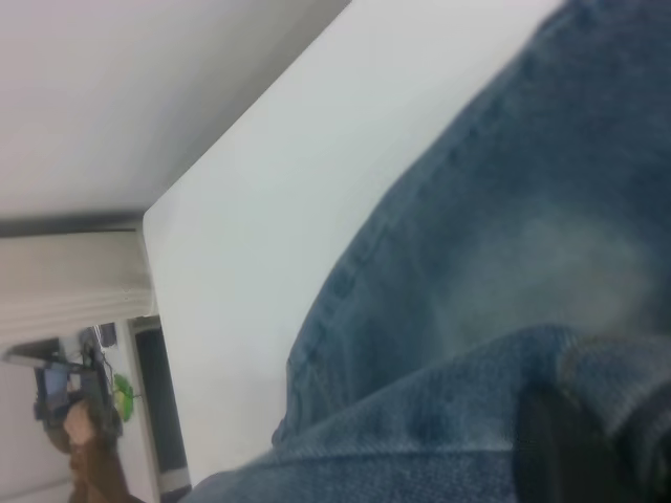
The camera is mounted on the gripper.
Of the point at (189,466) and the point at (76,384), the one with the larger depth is the point at (76,384).
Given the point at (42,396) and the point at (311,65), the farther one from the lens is the point at (42,396).
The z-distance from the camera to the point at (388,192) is 39 cm.
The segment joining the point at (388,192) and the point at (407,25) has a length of 10 cm.
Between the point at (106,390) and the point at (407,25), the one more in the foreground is the point at (407,25).
